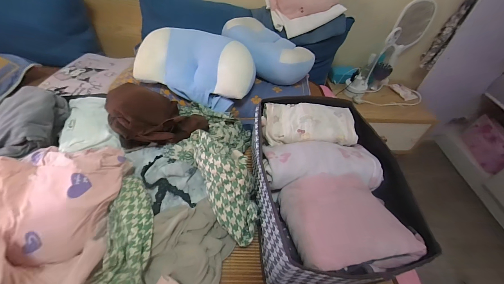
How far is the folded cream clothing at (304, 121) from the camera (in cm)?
63.1
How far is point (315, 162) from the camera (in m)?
0.520
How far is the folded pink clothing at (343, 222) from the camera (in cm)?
45.9
